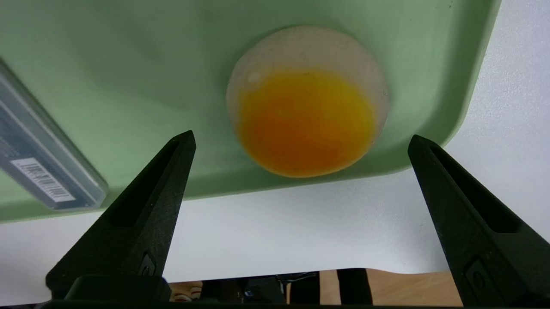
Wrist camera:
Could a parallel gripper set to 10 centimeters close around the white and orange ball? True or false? True
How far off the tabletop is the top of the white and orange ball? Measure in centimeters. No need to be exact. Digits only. 3
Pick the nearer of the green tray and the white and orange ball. white and orange ball
